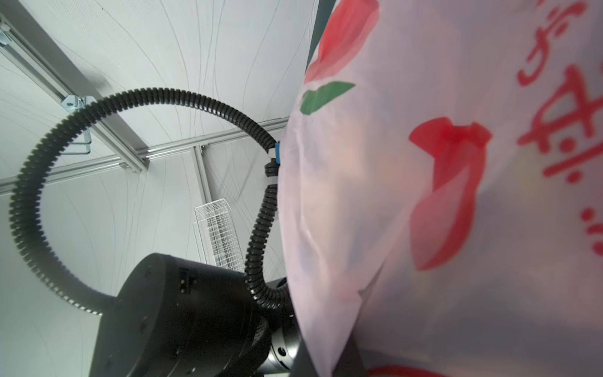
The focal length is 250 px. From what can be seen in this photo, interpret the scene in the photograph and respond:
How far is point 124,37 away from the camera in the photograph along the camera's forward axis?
0.520 metres

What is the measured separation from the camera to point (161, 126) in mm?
815

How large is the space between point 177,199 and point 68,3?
550 mm

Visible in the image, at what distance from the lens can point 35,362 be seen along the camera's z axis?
0.735 m

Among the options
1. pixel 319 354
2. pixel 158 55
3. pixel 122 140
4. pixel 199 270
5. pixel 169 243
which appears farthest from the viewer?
pixel 169 243

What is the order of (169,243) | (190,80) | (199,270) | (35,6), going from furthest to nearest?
1. (169,243)
2. (190,80)
3. (35,6)
4. (199,270)

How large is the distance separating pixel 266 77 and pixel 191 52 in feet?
0.779

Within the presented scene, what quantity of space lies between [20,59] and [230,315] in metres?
0.597

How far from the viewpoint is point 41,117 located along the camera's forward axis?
24.52 inches

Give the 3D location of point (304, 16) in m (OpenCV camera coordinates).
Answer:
(0.009, -0.412, 0.621)

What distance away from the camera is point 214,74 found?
693 mm

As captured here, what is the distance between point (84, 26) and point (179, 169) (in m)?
0.478

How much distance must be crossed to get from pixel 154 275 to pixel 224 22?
23.19 inches

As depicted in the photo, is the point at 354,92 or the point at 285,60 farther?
the point at 285,60

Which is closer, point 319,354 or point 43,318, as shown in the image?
point 319,354

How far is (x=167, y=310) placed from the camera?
13.4cm

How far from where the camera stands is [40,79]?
19.32 inches

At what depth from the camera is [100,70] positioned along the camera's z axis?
1.869 feet

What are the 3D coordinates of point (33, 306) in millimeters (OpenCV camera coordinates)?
(-732, 299, 762)

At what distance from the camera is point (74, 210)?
828 mm

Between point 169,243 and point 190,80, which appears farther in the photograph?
point 169,243

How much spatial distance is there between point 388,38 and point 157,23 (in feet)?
1.968

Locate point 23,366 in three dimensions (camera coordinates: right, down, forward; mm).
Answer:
(-715, 424, 729)
